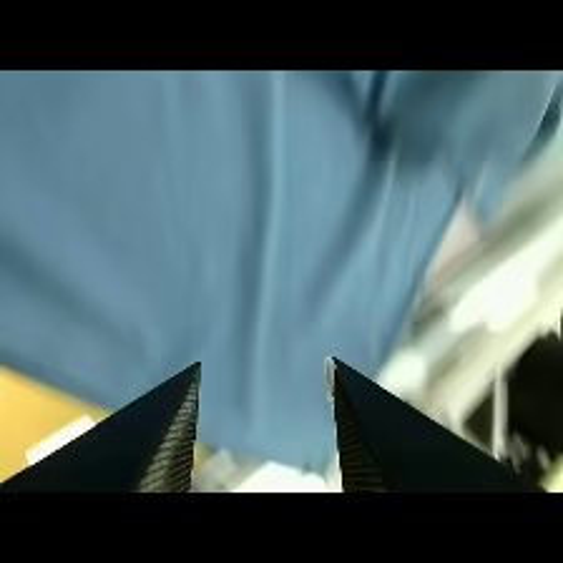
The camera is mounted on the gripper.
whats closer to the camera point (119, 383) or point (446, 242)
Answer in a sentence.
The closer one is point (119, 383).
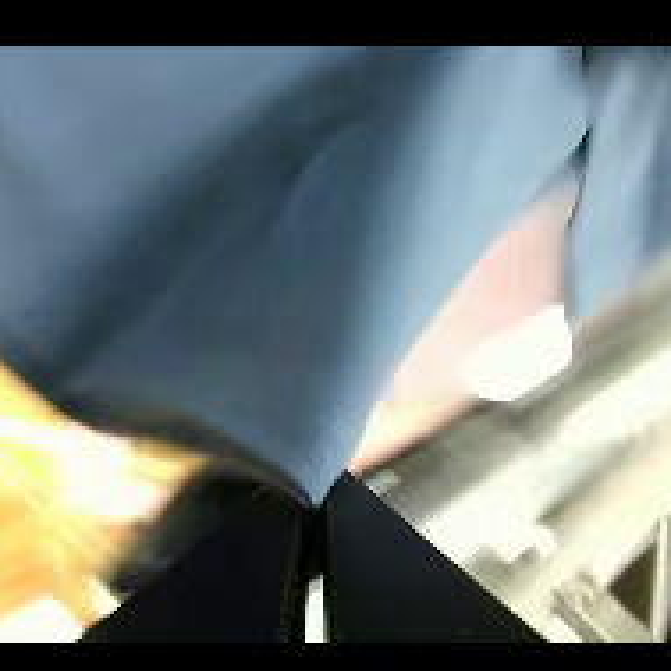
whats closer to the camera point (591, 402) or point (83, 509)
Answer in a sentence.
The closer one is point (83, 509).
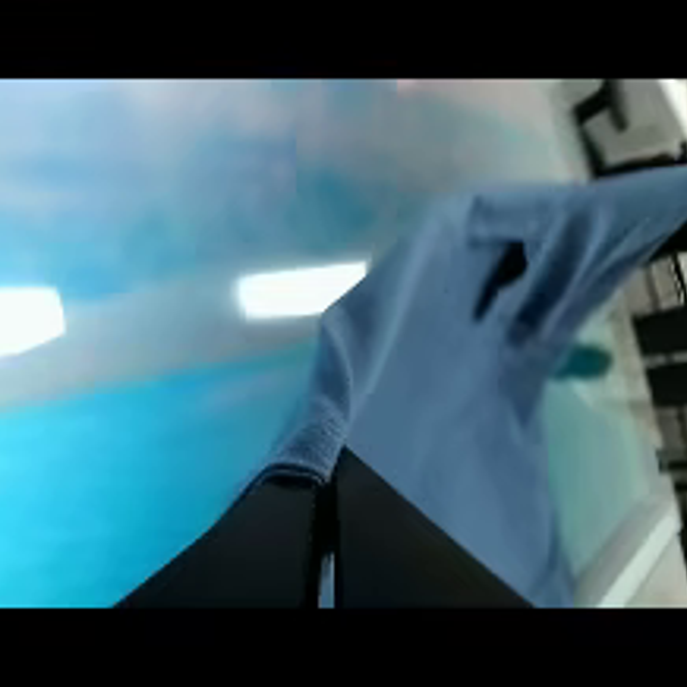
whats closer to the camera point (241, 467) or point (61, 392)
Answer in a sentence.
The closer one is point (61, 392).
